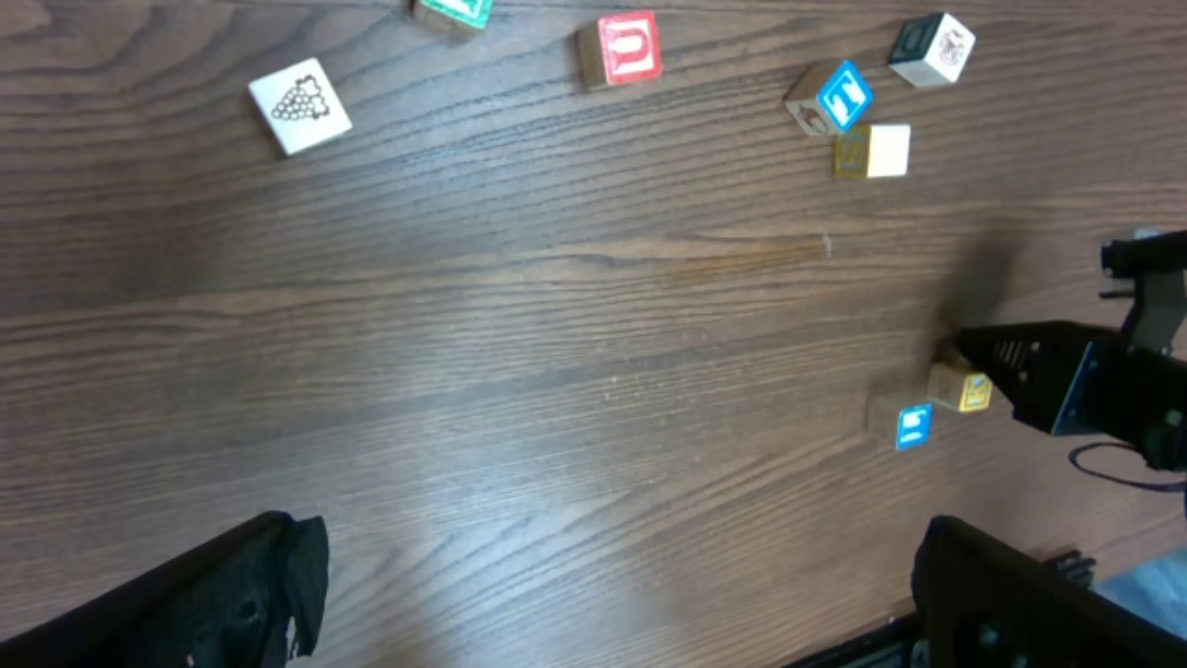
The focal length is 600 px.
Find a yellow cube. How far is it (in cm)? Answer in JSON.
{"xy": [872, 154], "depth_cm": 35.8}
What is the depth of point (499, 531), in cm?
37.2
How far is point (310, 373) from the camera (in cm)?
30.8
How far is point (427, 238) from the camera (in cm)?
31.1
